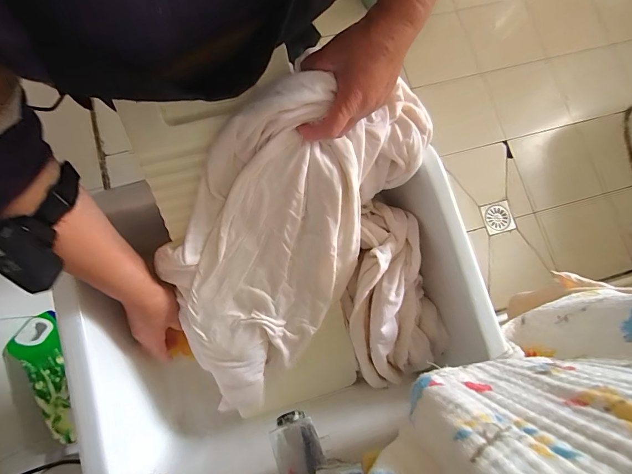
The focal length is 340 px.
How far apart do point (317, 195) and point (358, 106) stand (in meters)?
0.110

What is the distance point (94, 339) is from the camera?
1.342 ft

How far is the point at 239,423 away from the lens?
0.518m

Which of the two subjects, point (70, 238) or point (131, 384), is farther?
point (131, 384)

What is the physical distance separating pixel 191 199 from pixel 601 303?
1.708 ft

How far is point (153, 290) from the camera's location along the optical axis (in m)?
0.418

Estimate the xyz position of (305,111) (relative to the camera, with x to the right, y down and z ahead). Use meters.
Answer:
(-0.011, -0.133, 0.360)

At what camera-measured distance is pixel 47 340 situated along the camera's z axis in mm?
874

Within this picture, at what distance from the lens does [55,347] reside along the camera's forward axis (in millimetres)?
866

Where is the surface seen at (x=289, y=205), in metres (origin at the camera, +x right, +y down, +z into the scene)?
(-0.032, -0.037, 0.406)

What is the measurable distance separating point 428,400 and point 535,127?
4.823ft

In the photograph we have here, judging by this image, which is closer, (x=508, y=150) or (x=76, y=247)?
(x=76, y=247)

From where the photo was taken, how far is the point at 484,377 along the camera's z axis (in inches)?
12.78

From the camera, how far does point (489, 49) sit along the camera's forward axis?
1.726 m

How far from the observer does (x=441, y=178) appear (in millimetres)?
448

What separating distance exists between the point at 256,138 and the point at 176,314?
0.856 ft

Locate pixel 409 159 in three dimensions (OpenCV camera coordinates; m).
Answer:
(0.119, -0.098, 0.432)

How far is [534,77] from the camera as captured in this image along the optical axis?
4.514 ft

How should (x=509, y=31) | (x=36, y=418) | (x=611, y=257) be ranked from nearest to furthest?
(x=36, y=418), (x=611, y=257), (x=509, y=31)

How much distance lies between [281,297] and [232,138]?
0.692 feet

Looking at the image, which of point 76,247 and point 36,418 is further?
point 36,418

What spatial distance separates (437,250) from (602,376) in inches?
8.92

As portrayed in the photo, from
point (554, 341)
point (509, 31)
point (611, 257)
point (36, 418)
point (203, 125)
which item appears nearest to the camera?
point (203, 125)
